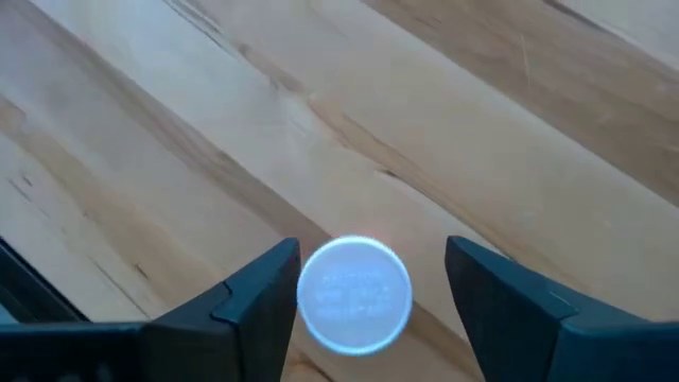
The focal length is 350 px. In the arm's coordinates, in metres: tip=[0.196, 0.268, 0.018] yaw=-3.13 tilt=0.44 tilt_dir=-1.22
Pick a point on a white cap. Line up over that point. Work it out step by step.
White cap: at (354, 290)
Where the gripper would land: (378, 251)
Gap right in the picture ≈ -0.003 m
Gap up in the picture ≈ -0.006 m
Picture right, in the arm's axes = (cos(yaw), sin(yaw)) = (cos(-3.13), sin(-3.13)) = (-1.000, -0.012)
Picture up, in the arm's axes = (-sin(yaw), cos(yaw)) = (0.012, -1.000)
Move = gap right × picture right + gap up × picture up = -0.003 × (-1.000, -0.012) + (-0.006) × (0.012, -1.000) = (0.003, 0.006) m
New position = tip + move = (0.196, 0.268) + (0.003, 0.006) = (0.199, 0.274) m
Distance to move = √(0.003² + 0.006²) = 0.007 m
Lined up before the move (within 0.02 m)? 0.007 < 0.02, so yes
